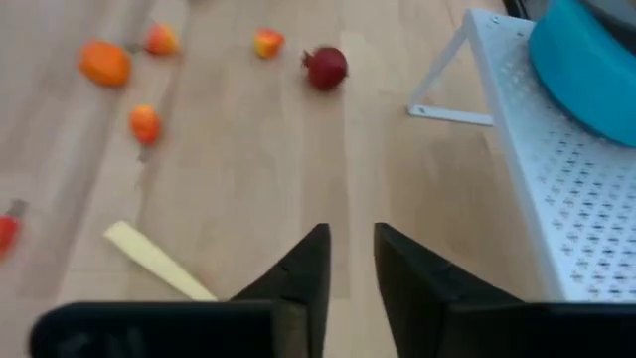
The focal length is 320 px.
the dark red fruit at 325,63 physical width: 46mm
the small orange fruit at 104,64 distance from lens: 313mm
